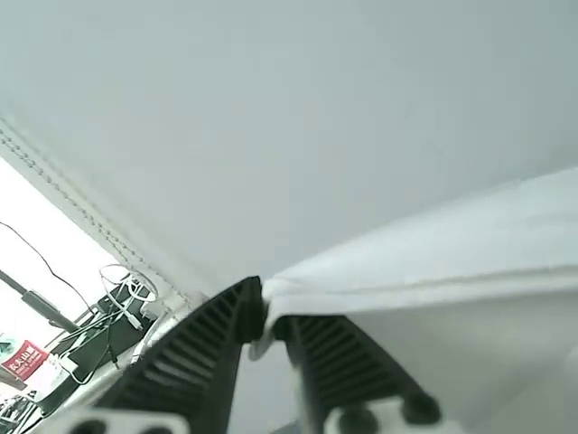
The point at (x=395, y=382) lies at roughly 3.3 in from the camera.
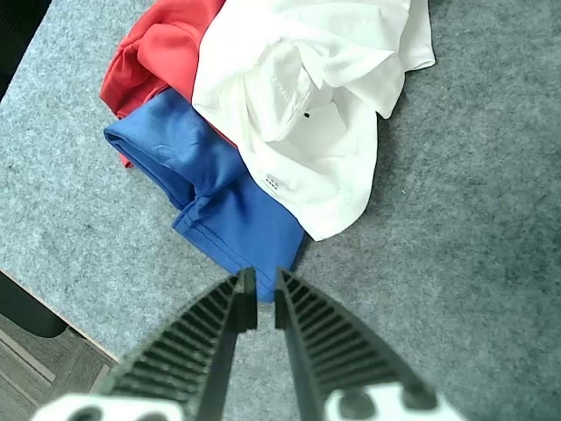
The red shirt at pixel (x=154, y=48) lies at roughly 10.5 in from the camera.
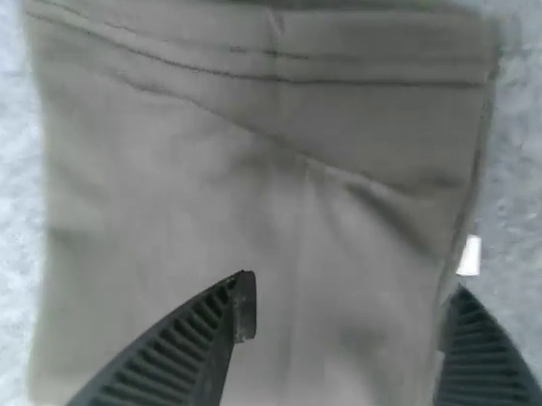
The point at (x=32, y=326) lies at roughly 7.8 in from the camera.
